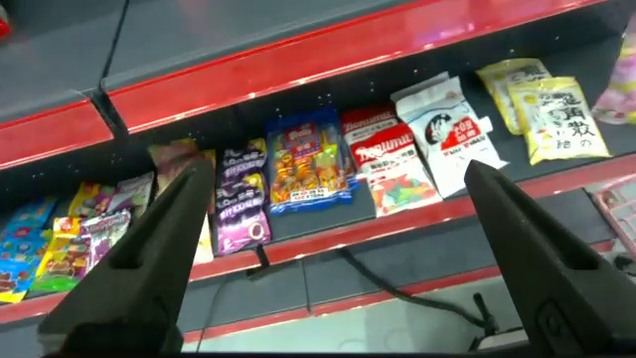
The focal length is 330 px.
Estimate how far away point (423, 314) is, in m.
0.97
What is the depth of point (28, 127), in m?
0.30
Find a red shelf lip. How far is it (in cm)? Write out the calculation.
Location: (67, 128)
Edge pixels: (45, 112), (57, 155)
Apparent size = √((57 - 45)² + (155 - 112)²) = 45 px
Actual size ≈ 4.2 cm
Depth = focal length × actual size / apparent size = 330 × 4.2 / 45 = 30.8 cm
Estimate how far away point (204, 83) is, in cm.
28.6
